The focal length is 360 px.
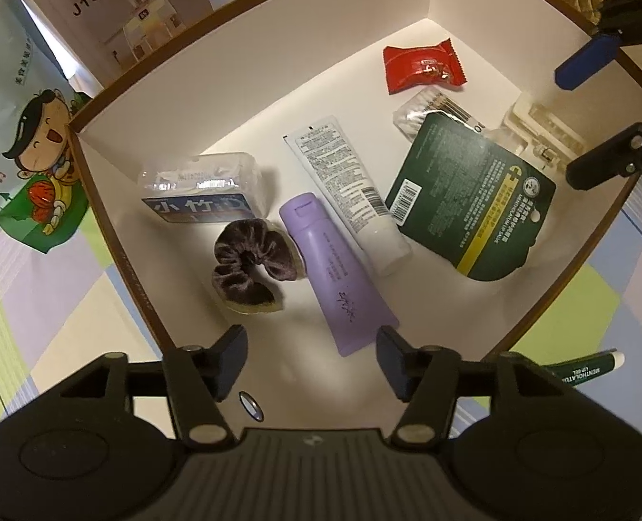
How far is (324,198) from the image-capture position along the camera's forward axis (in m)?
0.26

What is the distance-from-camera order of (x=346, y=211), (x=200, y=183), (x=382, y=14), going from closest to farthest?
(x=200, y=183) < (x=346, y=211) < (x=382, y=14)

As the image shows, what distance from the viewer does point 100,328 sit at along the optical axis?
9.94 inches

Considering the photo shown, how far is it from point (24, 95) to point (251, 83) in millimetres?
183

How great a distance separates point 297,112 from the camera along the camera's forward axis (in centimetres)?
28.1

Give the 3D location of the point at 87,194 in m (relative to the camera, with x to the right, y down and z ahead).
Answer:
(-0.119, -0.033, 0.151)

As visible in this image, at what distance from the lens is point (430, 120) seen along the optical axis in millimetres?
223

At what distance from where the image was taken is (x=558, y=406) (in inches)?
2.32

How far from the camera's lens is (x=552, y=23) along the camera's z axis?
185mm

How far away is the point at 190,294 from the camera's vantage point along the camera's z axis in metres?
0.21

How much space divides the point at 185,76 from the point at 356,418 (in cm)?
25.8

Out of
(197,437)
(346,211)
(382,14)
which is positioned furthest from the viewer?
(382,14)

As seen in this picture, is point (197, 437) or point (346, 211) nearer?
point (197, 437)

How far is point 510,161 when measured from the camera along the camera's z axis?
0.21m

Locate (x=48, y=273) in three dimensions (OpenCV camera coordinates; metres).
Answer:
(-0.262, 0.016, 0.268)

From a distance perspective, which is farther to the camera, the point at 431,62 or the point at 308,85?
the point at 308,85

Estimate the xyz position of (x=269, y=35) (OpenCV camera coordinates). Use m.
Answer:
(-0.036, -0.161, 0.216)

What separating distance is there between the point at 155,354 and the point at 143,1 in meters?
0.29

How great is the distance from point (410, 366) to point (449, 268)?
16.2 cm

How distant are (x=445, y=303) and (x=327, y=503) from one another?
0.21 m

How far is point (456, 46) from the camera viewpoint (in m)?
0.29

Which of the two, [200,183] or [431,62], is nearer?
[200,183]

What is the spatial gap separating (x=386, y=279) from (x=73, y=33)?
300 millimetres
